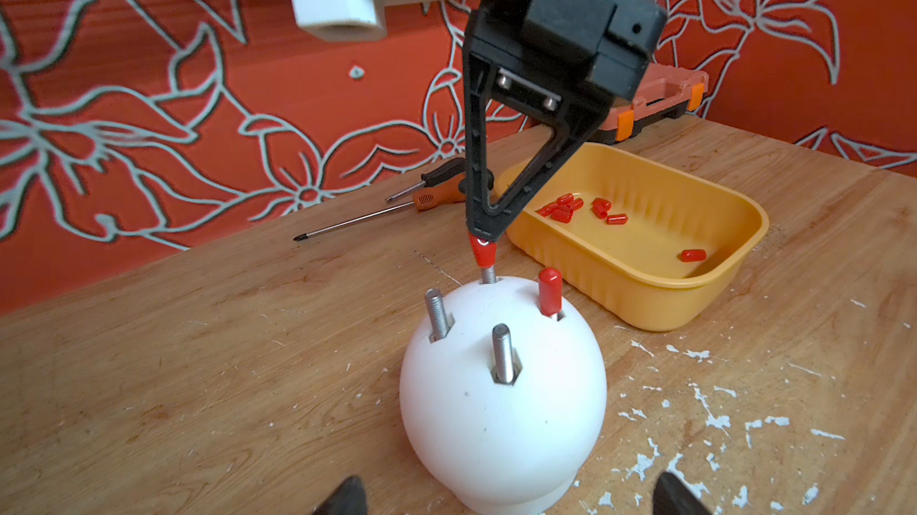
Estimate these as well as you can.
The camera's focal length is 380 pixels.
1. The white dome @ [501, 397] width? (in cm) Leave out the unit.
11.1
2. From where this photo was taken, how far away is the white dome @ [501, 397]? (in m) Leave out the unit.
0.173
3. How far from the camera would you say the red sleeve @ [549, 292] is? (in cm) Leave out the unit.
19.0
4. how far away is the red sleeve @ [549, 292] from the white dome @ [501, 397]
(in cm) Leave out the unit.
5.4
